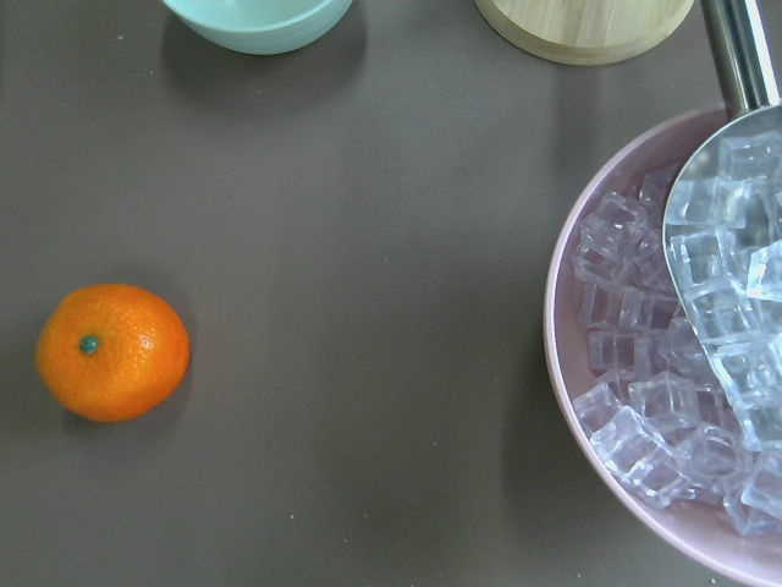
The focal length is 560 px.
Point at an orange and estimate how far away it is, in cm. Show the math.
Pixel: (114, 354)
Opposite edges: (82, 416), (145, 290)
Apparent span = √((145 − 82)² + (416 − 290)²) = 141 px
Physical span ≈ 7.1 cm
Distance = focal length × physical span ÷ apparent span = 560 × 7.1 ÷ 141 = 28.2 cm
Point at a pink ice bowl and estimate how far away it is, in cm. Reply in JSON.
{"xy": [635, 366], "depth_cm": 28.3}
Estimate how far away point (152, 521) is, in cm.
31.6
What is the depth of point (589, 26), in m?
0.35
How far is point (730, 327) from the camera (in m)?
0.23
